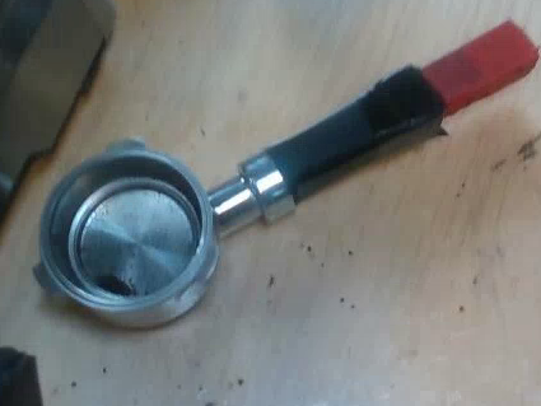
- Please report the distance between the lens and the metal holder seen at <134, 232>.
- The depth is 11.2 inches.
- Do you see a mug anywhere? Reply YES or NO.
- NO
- At which pixel can you see the dark handle, and how far away, in inches?
- <350, 133>, 11.7 inches
- If I drew a straight line from point <452, 326> to the wooden counter seen at <396, 317>, how long would it be?
- Around 0.8 inches, point to point.
